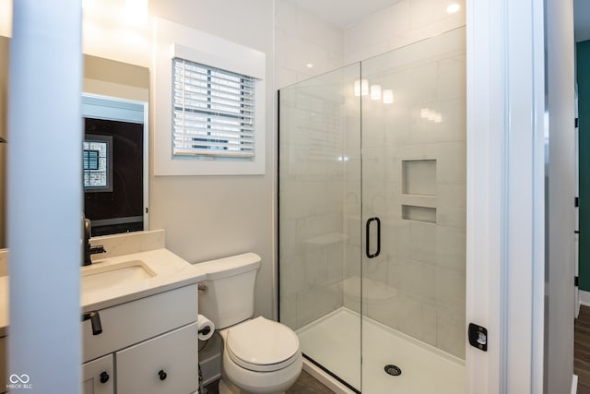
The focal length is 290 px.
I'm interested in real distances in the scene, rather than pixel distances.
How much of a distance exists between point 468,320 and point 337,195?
1.70 metres

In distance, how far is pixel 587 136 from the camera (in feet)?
9.41

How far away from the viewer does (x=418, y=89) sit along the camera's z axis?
6.64 feet

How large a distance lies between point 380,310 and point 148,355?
5.67ft

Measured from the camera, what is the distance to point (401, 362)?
2027 millimetres

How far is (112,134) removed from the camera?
1.49m

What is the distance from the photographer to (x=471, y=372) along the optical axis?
799 mm

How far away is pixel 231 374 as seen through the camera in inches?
56.9

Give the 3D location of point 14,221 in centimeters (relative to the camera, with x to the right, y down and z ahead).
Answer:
(-20, 2, 21)

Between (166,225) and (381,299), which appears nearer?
(166,225)

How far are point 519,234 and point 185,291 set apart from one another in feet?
3.89

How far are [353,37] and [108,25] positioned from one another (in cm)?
194

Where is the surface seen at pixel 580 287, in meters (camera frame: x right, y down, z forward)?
(2.94, 0.93, 3.00)

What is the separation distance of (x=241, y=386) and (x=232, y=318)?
1.36 ft

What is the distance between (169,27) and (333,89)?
121 centimetres

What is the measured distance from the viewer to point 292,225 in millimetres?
2314

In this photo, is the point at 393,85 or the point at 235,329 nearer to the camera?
the point at 235,329

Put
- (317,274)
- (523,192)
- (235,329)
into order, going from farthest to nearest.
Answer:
(317,274), (235,329), (523,192)

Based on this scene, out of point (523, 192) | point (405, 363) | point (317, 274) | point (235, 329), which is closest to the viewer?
point (523, 192)

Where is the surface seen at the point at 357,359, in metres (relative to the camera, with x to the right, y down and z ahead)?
(0.43, 1.11, 1.99)

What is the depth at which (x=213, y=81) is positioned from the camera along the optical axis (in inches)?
72.6

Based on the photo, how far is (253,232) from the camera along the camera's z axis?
211cm

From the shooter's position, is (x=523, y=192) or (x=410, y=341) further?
(x=410, y=341)
